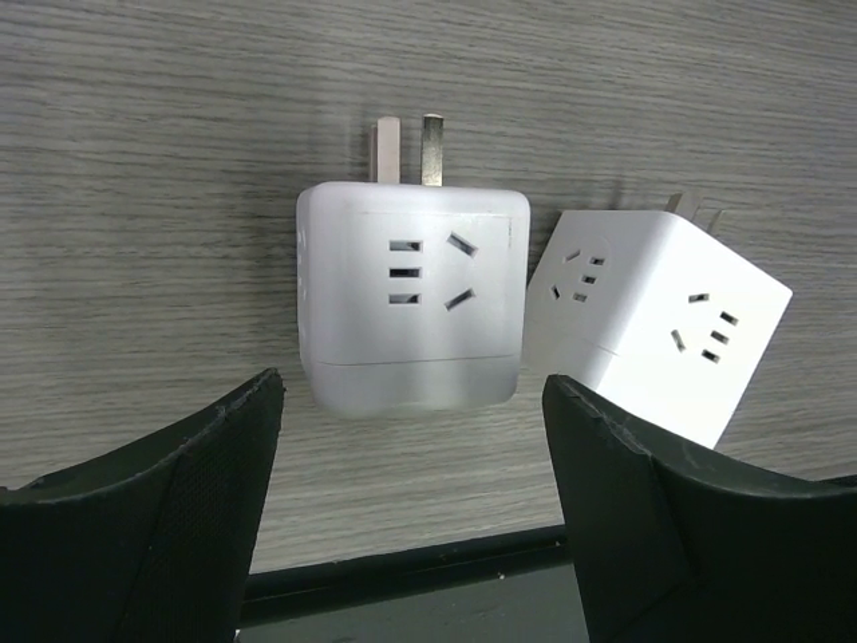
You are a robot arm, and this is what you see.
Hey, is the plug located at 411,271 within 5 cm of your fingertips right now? yes
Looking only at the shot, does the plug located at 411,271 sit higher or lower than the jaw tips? higher
